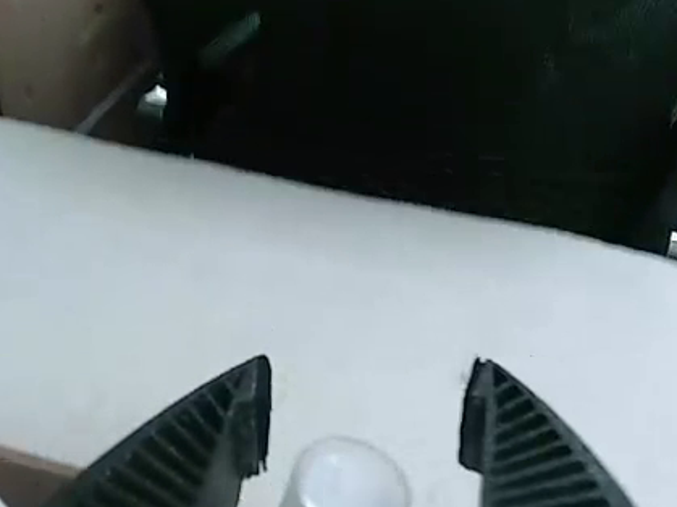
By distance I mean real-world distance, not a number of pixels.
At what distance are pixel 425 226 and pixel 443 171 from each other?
0.595 feet

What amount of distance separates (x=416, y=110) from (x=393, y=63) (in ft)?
0.140

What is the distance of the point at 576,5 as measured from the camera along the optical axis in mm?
433

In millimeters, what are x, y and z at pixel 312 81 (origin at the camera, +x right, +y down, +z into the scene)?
(-19, -127, 541)

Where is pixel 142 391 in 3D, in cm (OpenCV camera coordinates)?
(-8.1, 5.7, 29.7)

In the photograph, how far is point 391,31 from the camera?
0.480 metres

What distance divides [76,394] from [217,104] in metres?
0.364

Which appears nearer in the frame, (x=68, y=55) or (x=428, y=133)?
(x=428, y=133)

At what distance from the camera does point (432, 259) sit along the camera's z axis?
1.240 ft

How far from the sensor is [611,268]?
38.5 centimetres

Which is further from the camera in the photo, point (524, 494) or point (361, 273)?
point (361, 273)

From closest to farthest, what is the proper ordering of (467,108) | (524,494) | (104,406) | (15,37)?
(524,494), (104,406), (467,108), (15,37)

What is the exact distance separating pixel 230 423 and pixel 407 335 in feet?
0.735

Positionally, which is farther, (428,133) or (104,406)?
(428,133)

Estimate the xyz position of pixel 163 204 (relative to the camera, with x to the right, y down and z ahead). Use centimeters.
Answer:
(-9.5, -2.7, 39.3)

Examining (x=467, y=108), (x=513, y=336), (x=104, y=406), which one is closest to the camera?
(x=104, y=406)

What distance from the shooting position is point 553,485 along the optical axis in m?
0.097

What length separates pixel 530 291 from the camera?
0.366m

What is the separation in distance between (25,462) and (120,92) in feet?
4.139

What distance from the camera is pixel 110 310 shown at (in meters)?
0.329

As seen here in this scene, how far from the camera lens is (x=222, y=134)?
628 millimetres

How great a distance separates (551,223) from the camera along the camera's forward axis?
596 mm

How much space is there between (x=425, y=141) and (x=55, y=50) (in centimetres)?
83.5
